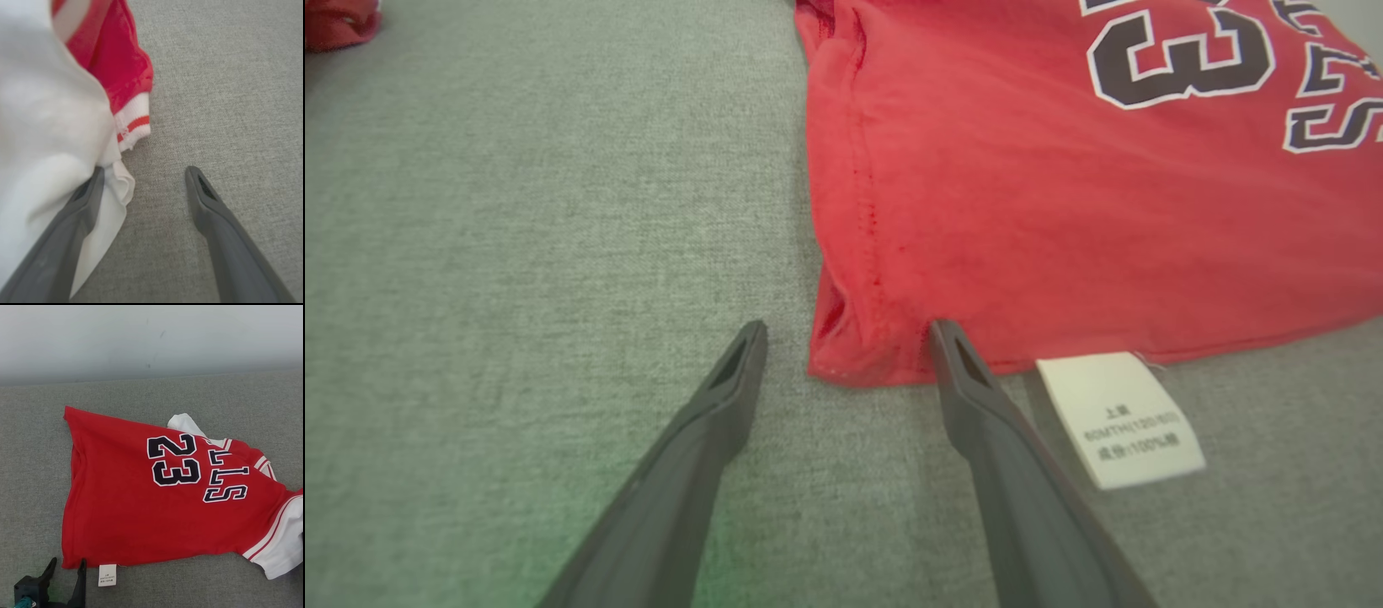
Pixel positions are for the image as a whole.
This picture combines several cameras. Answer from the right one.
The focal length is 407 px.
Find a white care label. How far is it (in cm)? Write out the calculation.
Position in the image: (1118, 417)
Opposite edges: (1091, 355), (1156, 481)
Size in the image = √((1156 − 1091)² + (481 − 355)²) = 142 px
Physical size ≈ 3.3 cm
Distance = focal length × physical size / size in the image = 407 × 3.3 / 142 = 9.5 cm
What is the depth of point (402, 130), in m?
0.13
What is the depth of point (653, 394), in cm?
9.4
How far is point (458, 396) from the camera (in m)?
0.09
